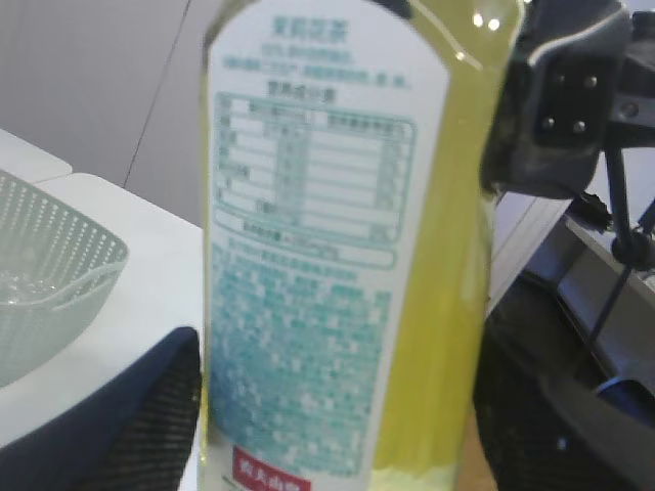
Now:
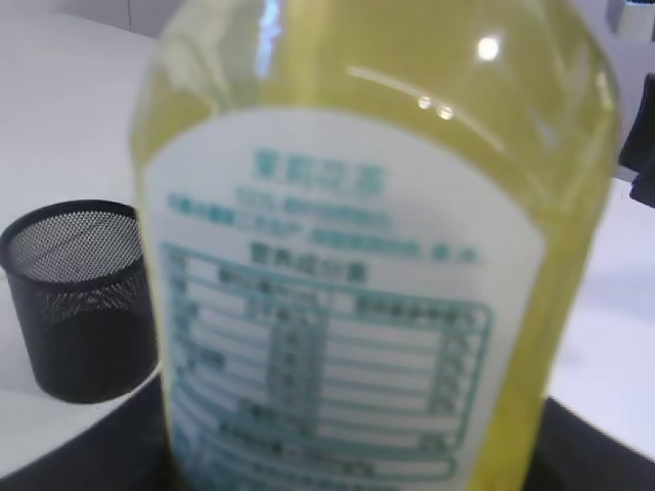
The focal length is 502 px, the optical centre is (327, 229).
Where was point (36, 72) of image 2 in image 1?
out of view
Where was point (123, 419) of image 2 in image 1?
on the gripper
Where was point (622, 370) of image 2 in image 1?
out of view
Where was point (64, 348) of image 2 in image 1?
out of view
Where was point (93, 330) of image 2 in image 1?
out of view
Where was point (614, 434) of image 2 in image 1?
out of view
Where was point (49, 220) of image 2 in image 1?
out of view
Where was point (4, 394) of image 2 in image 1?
out of view
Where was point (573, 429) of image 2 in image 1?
on the gripper
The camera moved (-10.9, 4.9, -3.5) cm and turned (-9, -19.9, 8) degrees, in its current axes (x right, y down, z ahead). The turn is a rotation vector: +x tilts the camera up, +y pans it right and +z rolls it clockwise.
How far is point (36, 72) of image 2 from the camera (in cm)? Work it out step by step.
In image 1: out of view, so can't triangulate
Estimated depth ≈ 73.4 cm
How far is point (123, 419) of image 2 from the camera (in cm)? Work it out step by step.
In image 1: it moves with the camera, so can't triangulate
Estimated depth ≈ 7.9 cm
